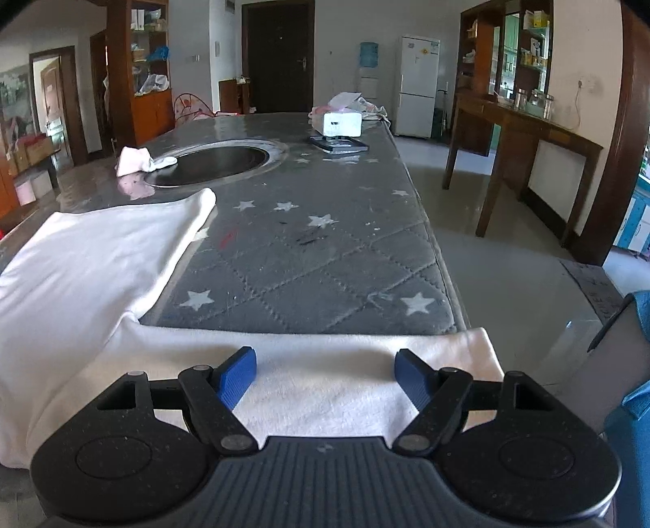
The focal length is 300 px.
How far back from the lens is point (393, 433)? approximately 0.135 m
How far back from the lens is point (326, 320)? approximately 0.196 m
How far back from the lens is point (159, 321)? approximately 0.188 m
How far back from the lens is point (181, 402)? approximately 0.080 m
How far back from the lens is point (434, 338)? approximately 0.168 m
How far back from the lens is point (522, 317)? approximately 1.126 m
